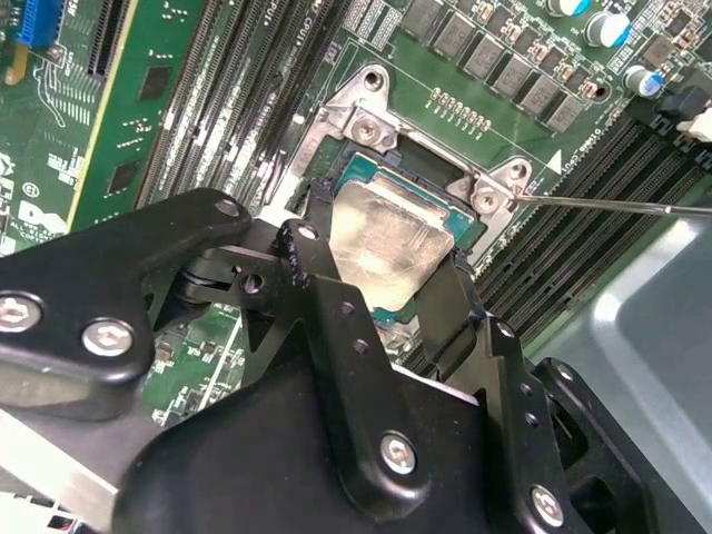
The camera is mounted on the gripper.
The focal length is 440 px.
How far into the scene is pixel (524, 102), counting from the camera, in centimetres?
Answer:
Pixel (524, 102) has a depth from the camera of 13.1 cm.
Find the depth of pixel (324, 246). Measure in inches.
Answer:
The distance between the lens and pixel (324, 246) is 4.4 in.
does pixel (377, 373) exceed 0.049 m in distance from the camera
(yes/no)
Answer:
Yes.
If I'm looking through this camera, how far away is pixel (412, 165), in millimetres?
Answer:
Along the camera's viewing axis, pixel (412, 165) is 142 mm out.
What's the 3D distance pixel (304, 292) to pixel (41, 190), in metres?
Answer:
As the crow flies, pixel (304, 292) to pixel (41, 190) is 0.115 m.
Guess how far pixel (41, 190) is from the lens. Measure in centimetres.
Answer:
The range from the camera to pixel (41, 190) is 14.8 cm.
